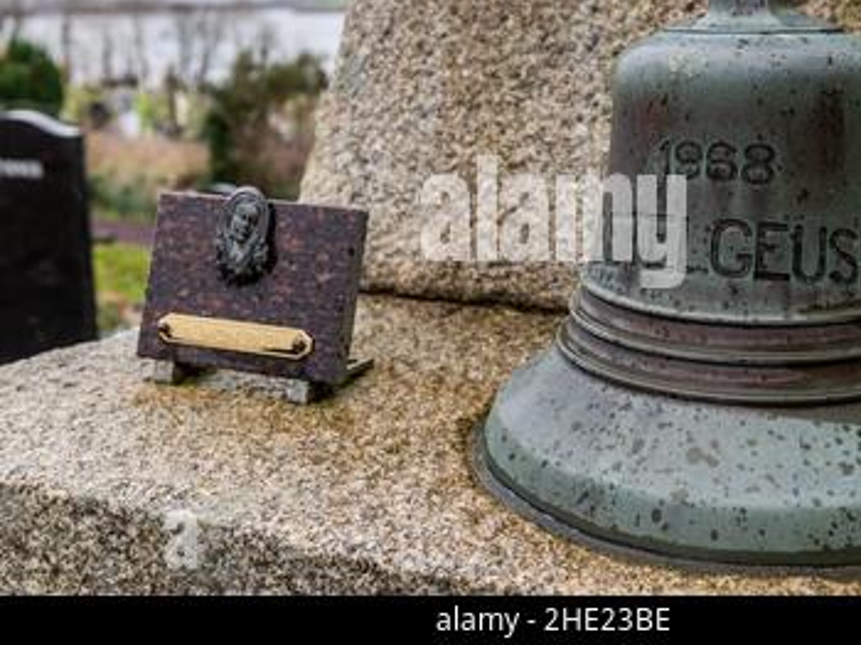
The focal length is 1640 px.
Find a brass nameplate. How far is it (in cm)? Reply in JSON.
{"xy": [234, 336], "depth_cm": 104.7}
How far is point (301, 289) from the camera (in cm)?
104.2
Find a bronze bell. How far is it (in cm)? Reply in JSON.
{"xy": [753, 308], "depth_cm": 90.0}
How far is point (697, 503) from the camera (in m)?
0.86
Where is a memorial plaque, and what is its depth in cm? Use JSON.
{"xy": [254, 289], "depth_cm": 105.3}
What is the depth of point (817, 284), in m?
0.90
